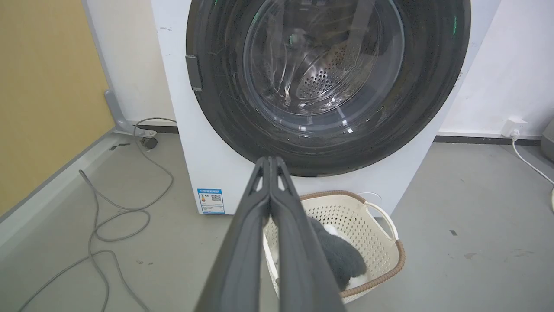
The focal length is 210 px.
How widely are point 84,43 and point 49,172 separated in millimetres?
507

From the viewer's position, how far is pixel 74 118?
78.6 centimetres

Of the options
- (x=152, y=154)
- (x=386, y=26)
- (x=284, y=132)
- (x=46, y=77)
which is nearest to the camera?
(x=386, y=26)

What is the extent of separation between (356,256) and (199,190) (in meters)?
0.439

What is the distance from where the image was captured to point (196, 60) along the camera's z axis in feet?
1.201

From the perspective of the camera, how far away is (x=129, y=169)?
0.880m

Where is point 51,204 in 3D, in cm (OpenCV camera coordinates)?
(-79.2, 19.0, 71.0)

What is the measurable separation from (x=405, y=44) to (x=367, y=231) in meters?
0.449

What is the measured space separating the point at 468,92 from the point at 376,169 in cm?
85.2

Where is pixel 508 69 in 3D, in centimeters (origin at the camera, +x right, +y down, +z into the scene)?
(108.7, -37.7, 91.8)

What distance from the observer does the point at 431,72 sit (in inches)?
14.97

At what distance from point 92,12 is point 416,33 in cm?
112.8

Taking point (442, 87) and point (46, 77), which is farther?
point (46, 77)

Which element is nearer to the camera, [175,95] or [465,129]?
[175,95]

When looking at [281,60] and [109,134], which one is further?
[109,134]

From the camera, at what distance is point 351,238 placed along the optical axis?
613 mm

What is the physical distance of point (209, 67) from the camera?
0.381 m

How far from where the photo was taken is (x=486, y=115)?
1.057 meters

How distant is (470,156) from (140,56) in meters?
1.636

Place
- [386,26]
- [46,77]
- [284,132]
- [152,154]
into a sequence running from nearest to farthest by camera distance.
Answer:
[386,26] < [284,132] < [46,77] < [152,154]

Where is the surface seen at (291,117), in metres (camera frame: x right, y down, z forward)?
(0.037, -0.079, 0.511)

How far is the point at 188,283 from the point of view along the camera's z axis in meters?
0.530

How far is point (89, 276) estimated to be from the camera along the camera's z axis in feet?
1.735
